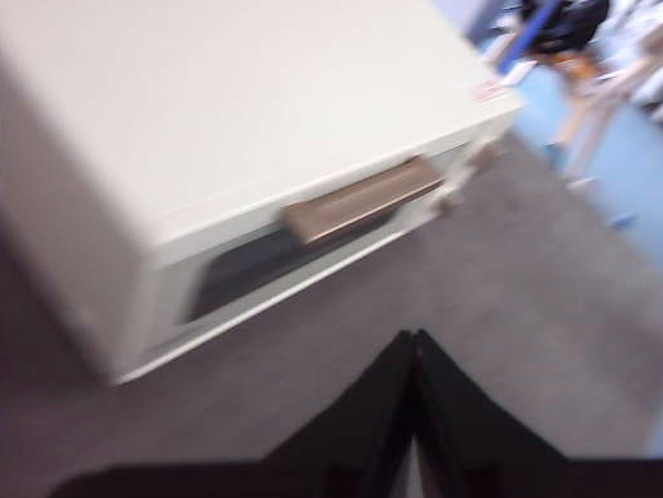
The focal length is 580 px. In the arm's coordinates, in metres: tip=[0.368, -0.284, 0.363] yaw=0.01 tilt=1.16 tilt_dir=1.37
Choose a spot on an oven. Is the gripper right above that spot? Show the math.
Oven: at (225, 143)
Going straight down, the gripper lands: below the image
Offset right in the image ~ -0.056 m
Offset up in the image ~ 0.196 m
Image right, in the arm's axes = (cos(yaw), sin(yaw)) = (cos(0.01), sin(0.01)) = (1.000, 0.010)
Image up, in the arm's axes = (-sin(yaw), cos(yaw)) = (-0.010, 1.000)
Move = offset right * image right + offset up * image up = -0.056 * (1.000, 0.010) + 0.196 * (-0.010, 1.000) = (-0.058, 0.195) m
Target = tip + move = (0.368, -0.284) + (-0.058, 0.195) = (0.310, -0.089) m
Length of the move = sqrt((-0.058)**2 + 0.195**2) = 0.203 m
Lined up (within 0.02 m)? 0.203 >= 0.02, so no
